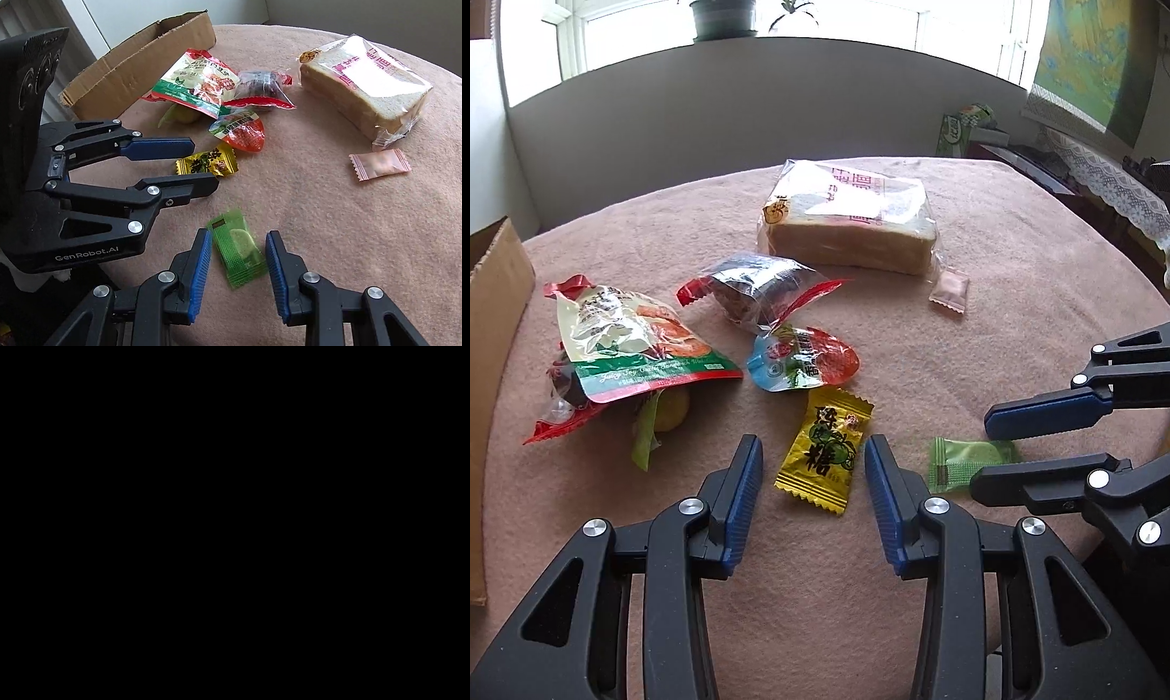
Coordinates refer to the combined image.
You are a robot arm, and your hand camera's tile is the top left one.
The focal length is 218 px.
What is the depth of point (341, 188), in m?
0.132
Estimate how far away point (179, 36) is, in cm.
25.6
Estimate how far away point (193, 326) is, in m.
0.105
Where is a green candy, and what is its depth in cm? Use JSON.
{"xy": [240, 251], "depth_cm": 12.3}
